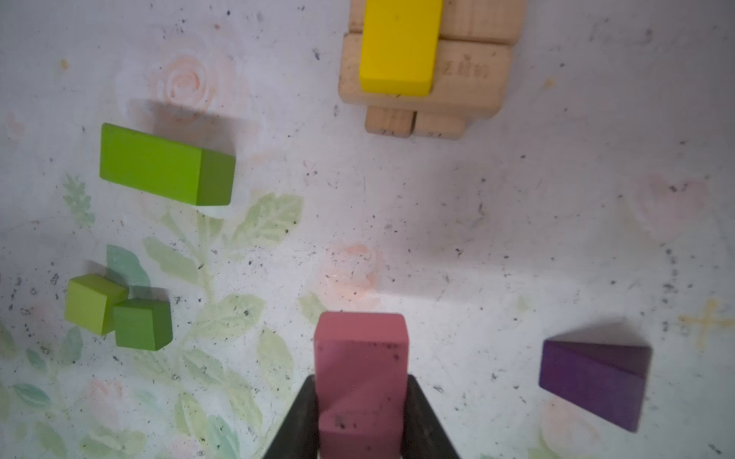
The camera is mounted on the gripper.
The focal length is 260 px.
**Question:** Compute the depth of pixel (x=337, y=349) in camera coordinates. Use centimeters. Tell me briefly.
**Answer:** 7.6cm.

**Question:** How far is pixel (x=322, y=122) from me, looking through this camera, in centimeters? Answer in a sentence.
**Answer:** It's roughly 15.3cm from the lens.

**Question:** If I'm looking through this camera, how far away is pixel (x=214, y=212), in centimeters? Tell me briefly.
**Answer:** Looks like 17.0cm.

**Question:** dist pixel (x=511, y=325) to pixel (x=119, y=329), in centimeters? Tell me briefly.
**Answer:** Roughly 25.6cm.

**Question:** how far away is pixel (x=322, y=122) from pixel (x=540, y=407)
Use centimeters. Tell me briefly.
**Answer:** Best guess: 21.1cm.

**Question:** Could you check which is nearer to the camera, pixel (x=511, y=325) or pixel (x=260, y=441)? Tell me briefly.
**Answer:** Should be pixel (x=511, y=325).

